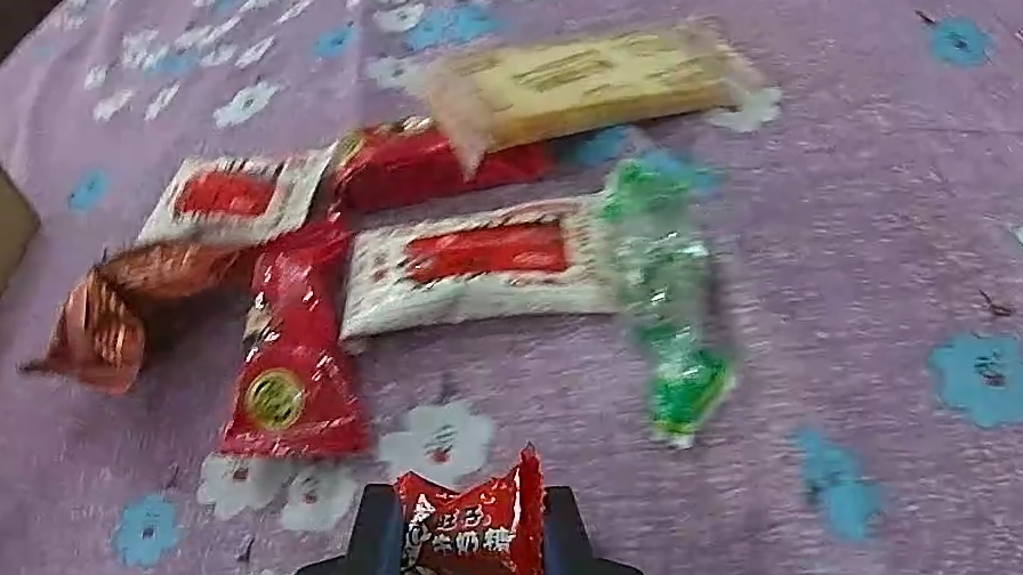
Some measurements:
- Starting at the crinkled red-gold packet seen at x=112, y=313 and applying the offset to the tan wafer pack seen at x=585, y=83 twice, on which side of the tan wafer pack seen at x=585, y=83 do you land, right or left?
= right
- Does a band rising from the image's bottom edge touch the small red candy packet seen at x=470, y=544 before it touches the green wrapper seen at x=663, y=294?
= yes
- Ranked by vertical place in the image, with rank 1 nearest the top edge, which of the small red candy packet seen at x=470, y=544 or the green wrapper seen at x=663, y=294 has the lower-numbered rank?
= the green wrapper
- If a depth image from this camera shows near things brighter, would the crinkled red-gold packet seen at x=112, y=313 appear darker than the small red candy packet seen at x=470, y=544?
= yes
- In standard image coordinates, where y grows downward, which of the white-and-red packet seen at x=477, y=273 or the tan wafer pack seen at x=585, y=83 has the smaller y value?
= the tan wafer pack
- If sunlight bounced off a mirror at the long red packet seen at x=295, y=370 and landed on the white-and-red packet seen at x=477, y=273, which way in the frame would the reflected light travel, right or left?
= right
